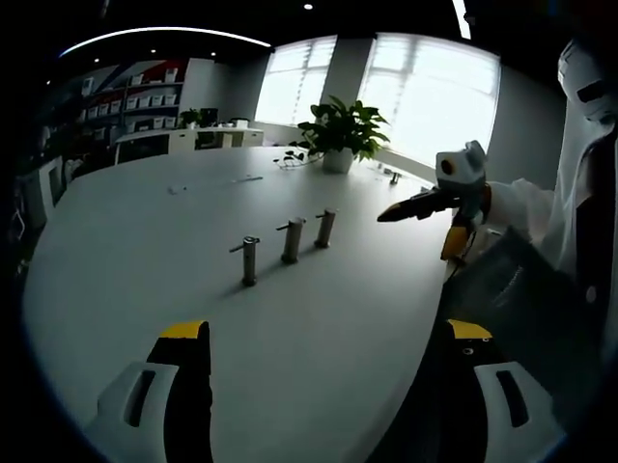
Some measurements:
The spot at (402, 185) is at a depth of 1057 millimeters.
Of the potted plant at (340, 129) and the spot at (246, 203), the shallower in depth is the spot at (246, 203).
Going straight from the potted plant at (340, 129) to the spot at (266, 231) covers 662 millimeters.
